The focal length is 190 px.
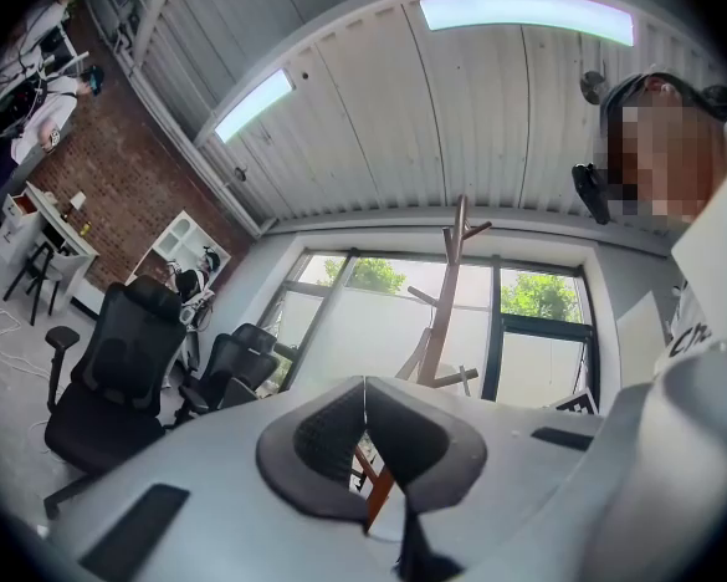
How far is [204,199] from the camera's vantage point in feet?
7.23

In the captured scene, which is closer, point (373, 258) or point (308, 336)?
point (308, 336)

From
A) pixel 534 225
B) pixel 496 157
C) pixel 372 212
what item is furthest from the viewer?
pixel 372 212

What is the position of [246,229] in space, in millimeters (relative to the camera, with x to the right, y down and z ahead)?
(-2058, -1077, 2913)

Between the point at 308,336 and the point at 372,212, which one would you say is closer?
the point at 308,336

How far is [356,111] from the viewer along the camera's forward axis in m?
1.25

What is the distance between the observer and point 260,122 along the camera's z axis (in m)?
1.52

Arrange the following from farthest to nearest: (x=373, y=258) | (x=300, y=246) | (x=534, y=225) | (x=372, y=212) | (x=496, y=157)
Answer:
1. (x=300, y=246)
2. (x=373, y=258)
3. (x=372, y=212)
4. (x=534, y=225)
5. (x=496, y=157)

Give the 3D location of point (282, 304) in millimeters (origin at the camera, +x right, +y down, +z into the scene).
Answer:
(-1152, 190, 2564)

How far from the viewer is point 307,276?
272.9 centimetres

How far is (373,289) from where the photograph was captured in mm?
2139

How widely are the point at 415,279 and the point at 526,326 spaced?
1.16 m

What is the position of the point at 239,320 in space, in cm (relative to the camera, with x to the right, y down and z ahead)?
(-158.1, 37.9, 213.7)

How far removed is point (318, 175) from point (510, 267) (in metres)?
2.37

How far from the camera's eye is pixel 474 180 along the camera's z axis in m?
1.44

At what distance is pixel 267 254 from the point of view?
2.77m

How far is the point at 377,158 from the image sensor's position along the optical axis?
1.61 meters

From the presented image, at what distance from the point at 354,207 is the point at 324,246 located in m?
0.79

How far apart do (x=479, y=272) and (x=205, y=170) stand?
372.5 cm

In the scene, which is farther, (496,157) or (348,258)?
(348,258)

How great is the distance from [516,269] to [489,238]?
463 millimetres

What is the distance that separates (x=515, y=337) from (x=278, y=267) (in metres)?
2.86

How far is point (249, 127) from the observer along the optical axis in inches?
62.73
